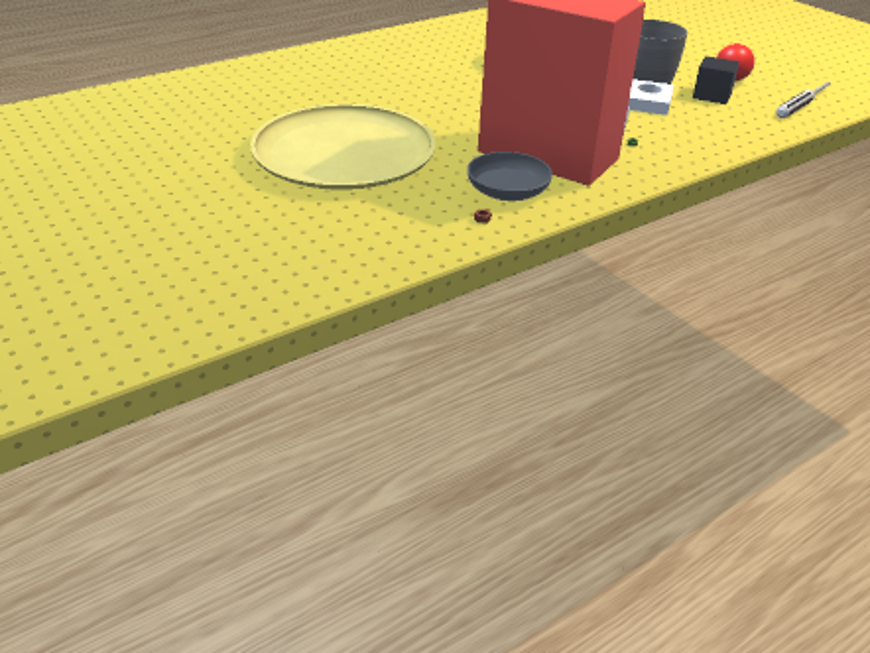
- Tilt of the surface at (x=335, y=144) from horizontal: 0 degrees
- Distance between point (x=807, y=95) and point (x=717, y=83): 3.9 inches
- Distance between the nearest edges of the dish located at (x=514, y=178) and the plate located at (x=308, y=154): 1.5 inches
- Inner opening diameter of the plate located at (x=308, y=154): 6.6 inches
